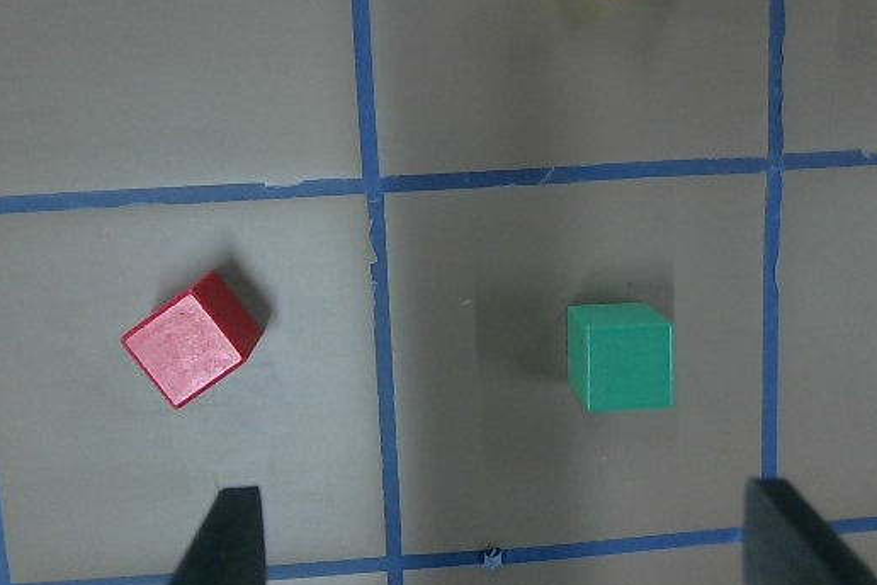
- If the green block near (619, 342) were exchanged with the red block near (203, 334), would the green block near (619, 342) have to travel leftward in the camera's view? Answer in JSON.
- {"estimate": "yes"}
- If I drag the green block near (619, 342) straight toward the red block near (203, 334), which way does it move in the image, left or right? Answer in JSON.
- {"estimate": "left"}
